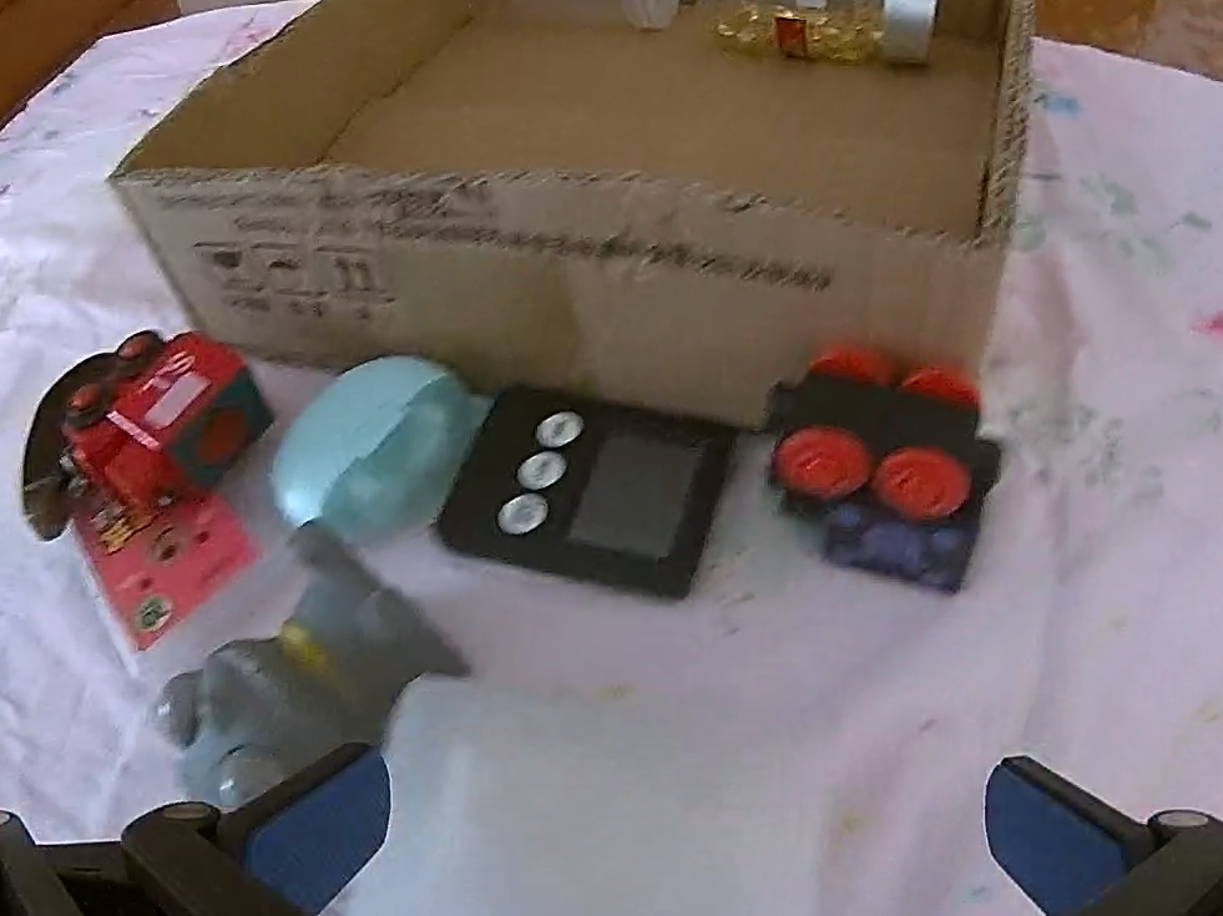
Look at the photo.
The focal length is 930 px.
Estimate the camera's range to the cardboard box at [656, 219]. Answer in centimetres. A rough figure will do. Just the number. 19
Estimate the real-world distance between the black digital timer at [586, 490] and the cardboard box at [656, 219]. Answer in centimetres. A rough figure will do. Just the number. 7
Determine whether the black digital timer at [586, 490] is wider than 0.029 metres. Yes
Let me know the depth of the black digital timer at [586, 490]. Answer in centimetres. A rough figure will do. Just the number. 23
